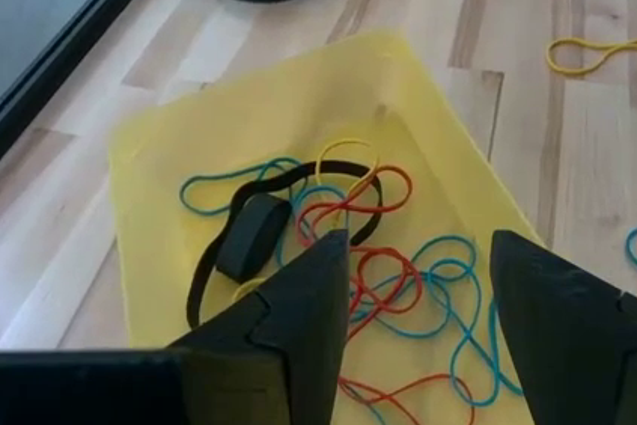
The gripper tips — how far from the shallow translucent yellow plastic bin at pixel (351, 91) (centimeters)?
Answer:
Around 24.0 cm.
